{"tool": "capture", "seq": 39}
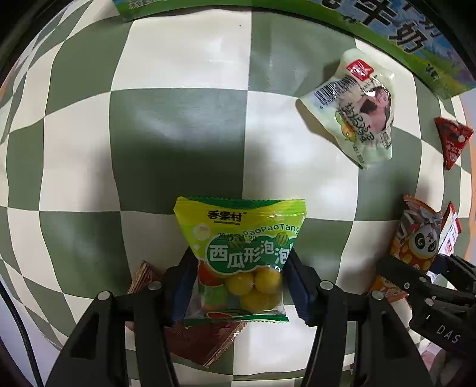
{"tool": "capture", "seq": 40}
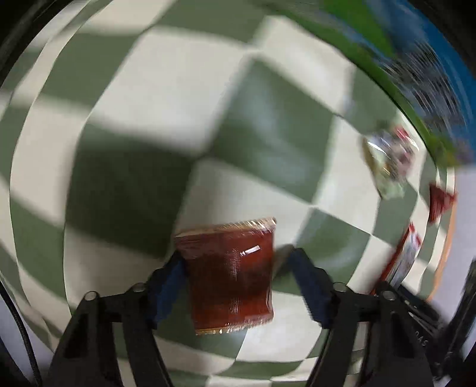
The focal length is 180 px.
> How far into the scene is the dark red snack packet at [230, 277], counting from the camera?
roughly 0.10 meters
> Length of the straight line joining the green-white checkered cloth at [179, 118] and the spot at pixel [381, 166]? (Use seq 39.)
roughly 0.14 meters
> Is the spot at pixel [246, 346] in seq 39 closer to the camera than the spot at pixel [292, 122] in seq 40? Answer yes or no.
no
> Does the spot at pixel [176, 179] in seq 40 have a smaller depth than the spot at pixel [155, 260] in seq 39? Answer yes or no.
yes
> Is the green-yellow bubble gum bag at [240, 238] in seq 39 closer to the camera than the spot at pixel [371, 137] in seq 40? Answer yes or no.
yes
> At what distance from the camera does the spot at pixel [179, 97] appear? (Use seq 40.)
roughly 0.09 meters
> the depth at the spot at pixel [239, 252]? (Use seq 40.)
roughly 0.10 meters
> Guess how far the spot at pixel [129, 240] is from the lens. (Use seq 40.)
roughly 0.09 meters
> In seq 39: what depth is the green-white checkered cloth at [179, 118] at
roughly 0.09 meters
